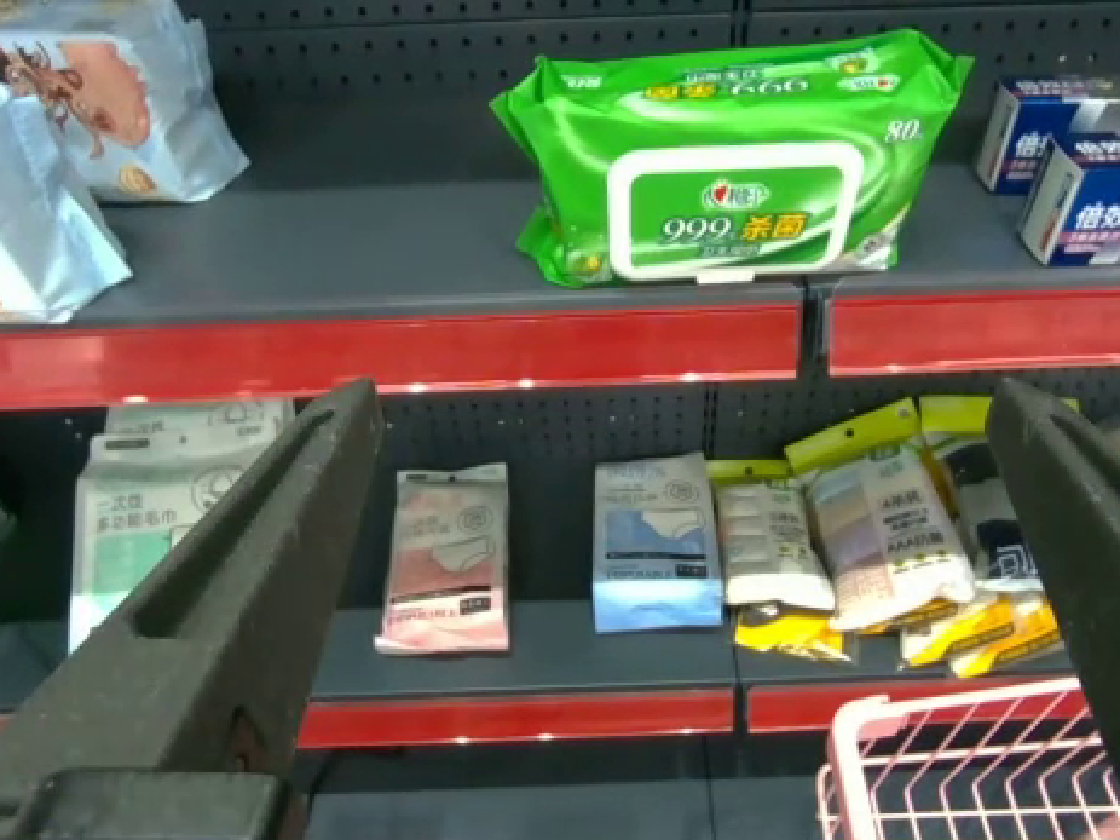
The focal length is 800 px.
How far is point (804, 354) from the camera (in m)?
0.40
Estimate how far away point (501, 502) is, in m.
0.79
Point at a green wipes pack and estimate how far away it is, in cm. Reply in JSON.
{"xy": [731, 160], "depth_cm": 33.5}
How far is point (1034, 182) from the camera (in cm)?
40.6
